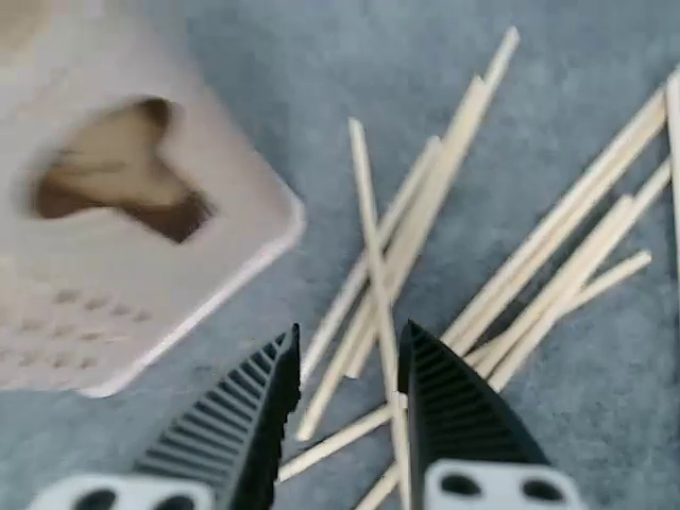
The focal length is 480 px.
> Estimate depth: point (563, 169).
Its depth is about 7.5 in.
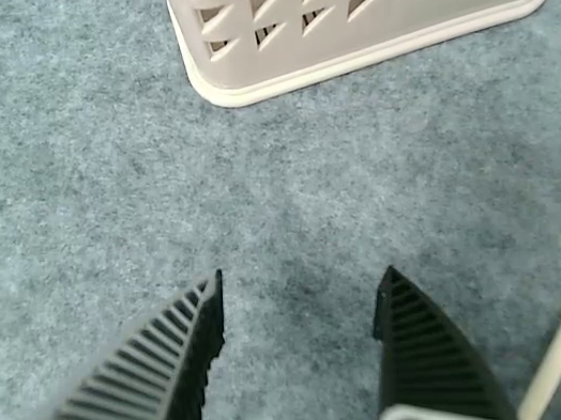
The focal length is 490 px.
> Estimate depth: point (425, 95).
Its depth is about 6.7 in.
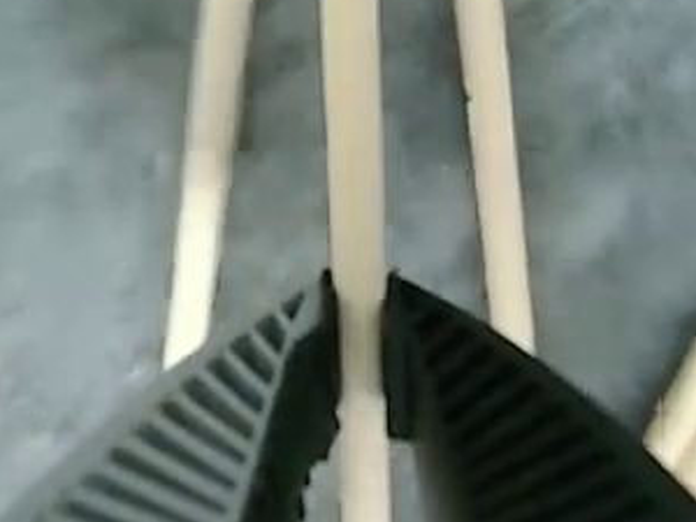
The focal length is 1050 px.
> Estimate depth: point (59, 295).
Its depth is about 6.2 in.
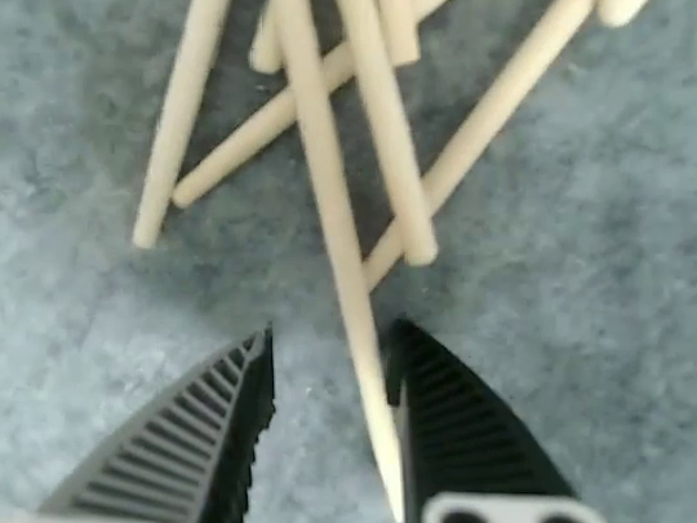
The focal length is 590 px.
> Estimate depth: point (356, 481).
Its depth is about 5.5 in.
